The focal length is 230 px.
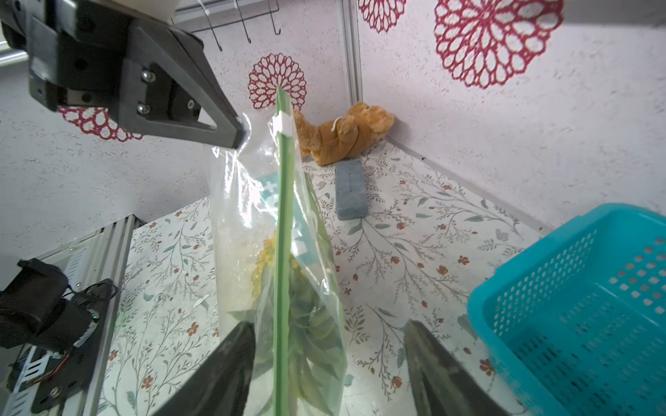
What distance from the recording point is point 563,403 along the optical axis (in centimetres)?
25.0

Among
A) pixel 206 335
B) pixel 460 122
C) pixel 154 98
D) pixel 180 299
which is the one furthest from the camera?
pixel 460 122

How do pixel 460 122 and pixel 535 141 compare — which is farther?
pixel 460 122

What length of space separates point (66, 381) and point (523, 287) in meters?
0.646

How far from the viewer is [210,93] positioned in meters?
0.150

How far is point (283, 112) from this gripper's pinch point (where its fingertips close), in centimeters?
11.2

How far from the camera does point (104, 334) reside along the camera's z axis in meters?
0.399

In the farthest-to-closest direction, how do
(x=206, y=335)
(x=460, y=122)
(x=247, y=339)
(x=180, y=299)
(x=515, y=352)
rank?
(x=460, y=122) > (x=180, y=299) > (x=206, y=335) > (x=515, y=352) > (x=247, y=339)

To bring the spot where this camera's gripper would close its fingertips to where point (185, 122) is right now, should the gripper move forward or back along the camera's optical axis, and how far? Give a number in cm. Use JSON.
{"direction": "forward", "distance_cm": 7.2}

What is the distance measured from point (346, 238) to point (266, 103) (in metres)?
0.451

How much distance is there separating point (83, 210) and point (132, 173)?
0.482 feet

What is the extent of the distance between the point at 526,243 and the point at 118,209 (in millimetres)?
934

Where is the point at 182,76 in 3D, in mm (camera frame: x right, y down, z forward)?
(-91, -73, 143)

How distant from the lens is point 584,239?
0.931 ft

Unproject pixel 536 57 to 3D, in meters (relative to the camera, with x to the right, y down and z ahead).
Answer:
(0.307, -0.203, 0.346)

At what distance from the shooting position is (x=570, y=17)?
0.983 feet

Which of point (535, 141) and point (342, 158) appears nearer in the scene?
point (535, 141)

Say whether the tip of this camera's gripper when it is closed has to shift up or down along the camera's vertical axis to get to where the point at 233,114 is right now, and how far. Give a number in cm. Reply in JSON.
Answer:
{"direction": "up", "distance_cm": 10.8}

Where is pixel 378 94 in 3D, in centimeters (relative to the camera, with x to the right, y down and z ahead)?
(14.4, -30.5, 69.9)

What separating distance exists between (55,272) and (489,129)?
781mm

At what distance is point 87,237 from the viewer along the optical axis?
61.1 cm

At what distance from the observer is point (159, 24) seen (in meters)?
0.141

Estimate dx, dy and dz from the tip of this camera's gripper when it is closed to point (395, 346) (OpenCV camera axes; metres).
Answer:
(0.088, 0.130, 0.221)

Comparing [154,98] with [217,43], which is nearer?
[154,98]

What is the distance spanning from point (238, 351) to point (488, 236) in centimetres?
45.4

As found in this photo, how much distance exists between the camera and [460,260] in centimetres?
38.7

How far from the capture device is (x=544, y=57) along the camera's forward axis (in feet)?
1.109
